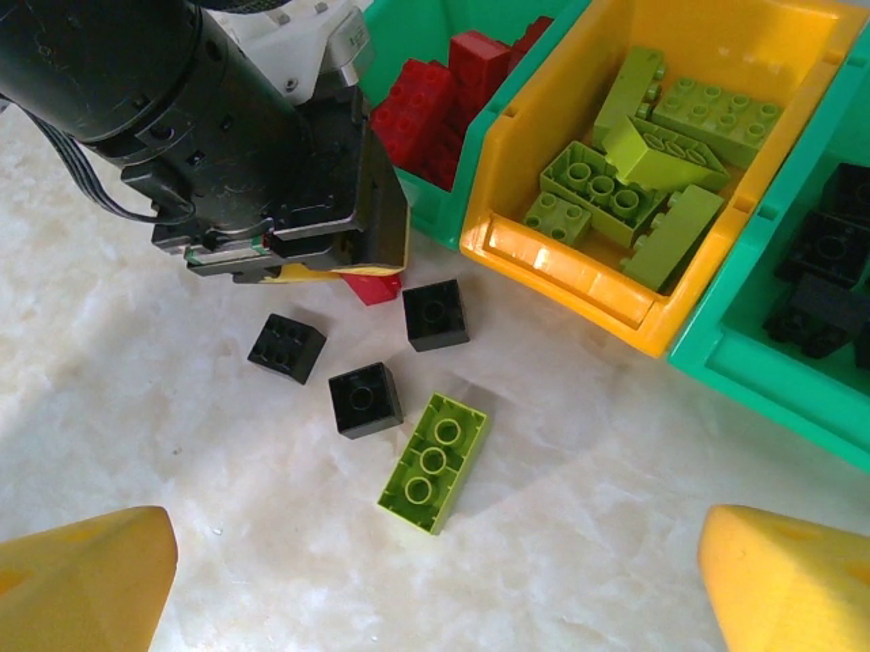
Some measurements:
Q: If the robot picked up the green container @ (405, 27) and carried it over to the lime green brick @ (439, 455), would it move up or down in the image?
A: down
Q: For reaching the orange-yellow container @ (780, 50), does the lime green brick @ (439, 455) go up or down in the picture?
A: up
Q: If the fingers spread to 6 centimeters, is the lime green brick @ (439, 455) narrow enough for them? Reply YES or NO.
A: YES
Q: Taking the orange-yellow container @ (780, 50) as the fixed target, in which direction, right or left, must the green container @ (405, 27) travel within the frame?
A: right
